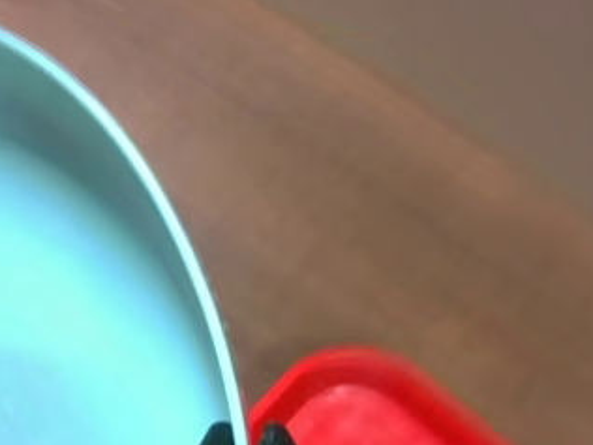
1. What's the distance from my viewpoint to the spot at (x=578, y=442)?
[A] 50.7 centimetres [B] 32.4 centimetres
[B] 32.4 centimetres
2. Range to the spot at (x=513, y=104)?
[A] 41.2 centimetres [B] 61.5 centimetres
[A] 41.2 centimetres
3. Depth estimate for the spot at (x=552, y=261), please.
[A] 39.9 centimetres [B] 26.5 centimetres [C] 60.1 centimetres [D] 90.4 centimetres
[A] 39.9 centimetres
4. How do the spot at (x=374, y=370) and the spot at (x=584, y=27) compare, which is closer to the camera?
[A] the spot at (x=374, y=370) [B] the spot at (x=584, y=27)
[A] the spot at (x=374, y=370)
